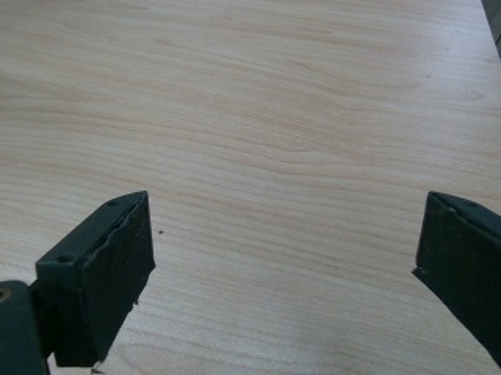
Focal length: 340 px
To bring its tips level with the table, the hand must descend 49 millimeters.
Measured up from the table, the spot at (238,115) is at 0 millimeters.
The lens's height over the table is 140 millimeters.
